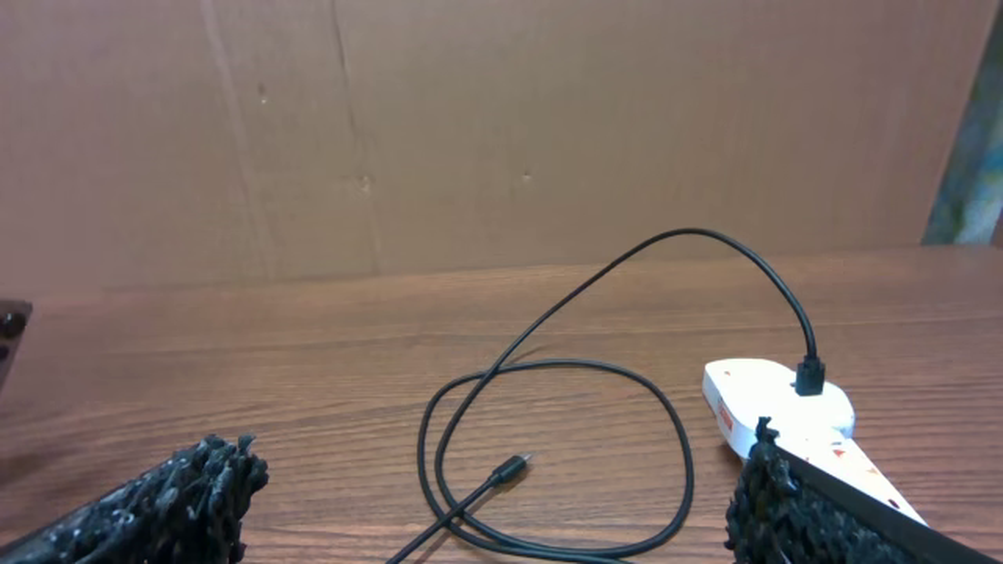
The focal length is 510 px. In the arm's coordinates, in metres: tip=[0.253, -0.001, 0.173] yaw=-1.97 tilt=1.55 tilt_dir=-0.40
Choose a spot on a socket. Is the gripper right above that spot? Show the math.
Socket: at (784, 411)
Where the gripper would land: below the image
Gap right in the image ≈ 0.153 m
Gap up in the image ≈ 0.156 m
Image right, in the arm's axes = (cos(yaw), sin(yaw)) = (cos(-1.97), sin(-1.97)) = (-0.389, -0.921)
Image up, in the arm's axes = (-sin(yaw), cos(yaw)) = (0.921, -0.389)
Move = gap right × image right + gap up × image up = 0.153 × (-0.389, -0.921) + 0.156 × (0.921, -0.389) = (0.084, -0.202) m
Goal = tip + move = (0.253, -0.001) + (0.084, -0.202) = (0.337, -0.203) m
Distance to move = √(0.084² + (-0.202)²) = 0.219 m
Lined up (within 0.02 m)? 0.219 ≥ 0.02, so no
